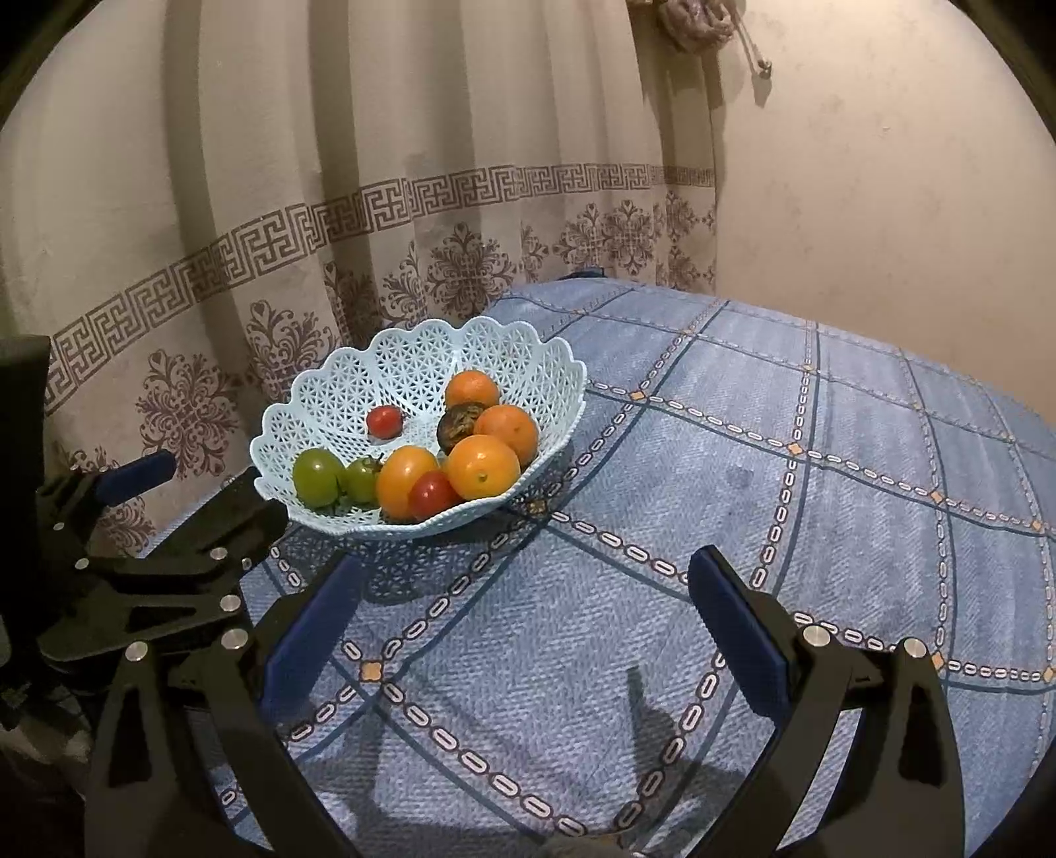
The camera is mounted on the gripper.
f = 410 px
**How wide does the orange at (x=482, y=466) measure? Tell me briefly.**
3.3 centimetres or so.

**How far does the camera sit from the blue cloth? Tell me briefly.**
The camera is 14.6 centimetres from the blue cloth.

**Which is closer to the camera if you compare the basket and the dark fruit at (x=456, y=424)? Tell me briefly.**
Should be the dark fruit.

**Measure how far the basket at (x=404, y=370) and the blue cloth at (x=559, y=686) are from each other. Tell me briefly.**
About 26.1 centimetres, straight-line.

